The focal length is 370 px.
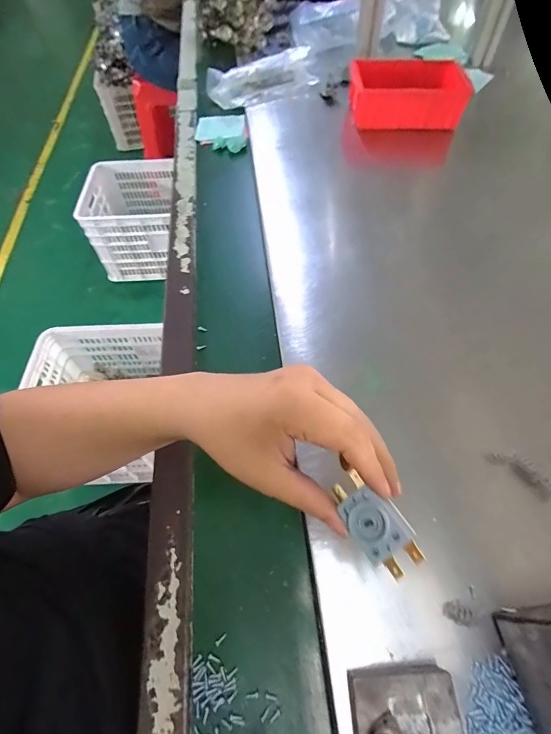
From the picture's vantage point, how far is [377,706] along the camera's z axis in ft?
0.759

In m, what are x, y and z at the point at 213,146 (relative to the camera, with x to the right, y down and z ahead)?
(-0.114, -0.408, 0.677)

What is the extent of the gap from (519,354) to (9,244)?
2.035 metres

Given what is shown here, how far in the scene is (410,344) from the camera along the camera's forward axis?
1.162 meters

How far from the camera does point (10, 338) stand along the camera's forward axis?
1599mm

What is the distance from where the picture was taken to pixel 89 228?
138.9 cm

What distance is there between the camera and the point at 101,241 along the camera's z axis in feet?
4.738

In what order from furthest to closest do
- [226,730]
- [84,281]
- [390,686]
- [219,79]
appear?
[84,281] → [219,79] → [226,730] → [390,686]

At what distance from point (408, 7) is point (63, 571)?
49.08 inches

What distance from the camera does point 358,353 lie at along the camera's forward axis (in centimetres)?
124.9

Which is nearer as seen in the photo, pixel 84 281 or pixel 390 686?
pixel 390 686

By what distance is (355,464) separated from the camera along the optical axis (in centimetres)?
20.1

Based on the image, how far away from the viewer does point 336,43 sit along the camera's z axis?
90.0 cm

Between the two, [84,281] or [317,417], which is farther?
[84,281]

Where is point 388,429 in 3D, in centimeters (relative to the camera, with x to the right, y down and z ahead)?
(36.7, 20.2, 118.6)

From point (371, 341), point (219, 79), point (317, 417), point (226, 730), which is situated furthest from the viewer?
point (371, 341)

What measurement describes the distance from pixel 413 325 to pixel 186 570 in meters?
1.019

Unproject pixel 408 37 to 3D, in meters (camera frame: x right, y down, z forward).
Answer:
(0.330, -0.818, 0.908)

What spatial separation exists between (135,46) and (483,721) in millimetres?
2031

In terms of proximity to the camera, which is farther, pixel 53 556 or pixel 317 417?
pixel 53 556

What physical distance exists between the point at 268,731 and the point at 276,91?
99.2 cm

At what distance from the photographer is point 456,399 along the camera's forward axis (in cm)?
107.6

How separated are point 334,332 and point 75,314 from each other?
1.198m
